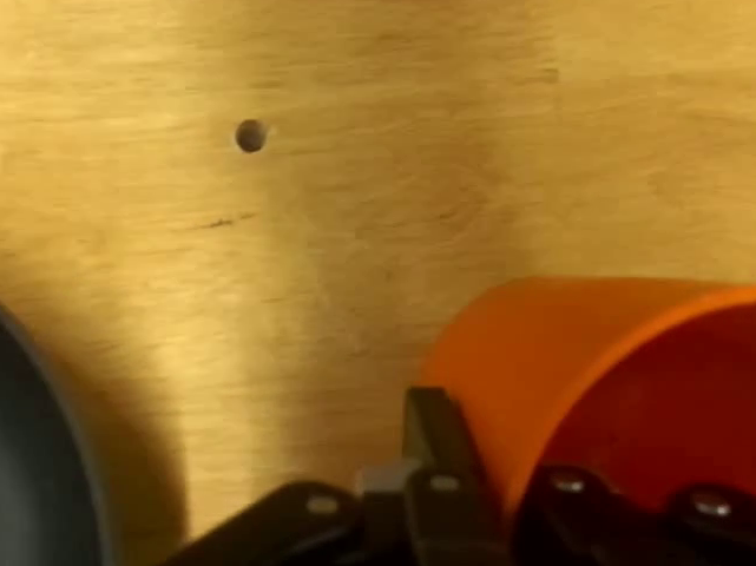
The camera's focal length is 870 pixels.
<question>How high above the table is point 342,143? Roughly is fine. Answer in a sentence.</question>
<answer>Point 342,143 is 0.00m above the table.</answer>
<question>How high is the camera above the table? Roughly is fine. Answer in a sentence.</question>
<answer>The camera is 0.25m above the table.</answer>
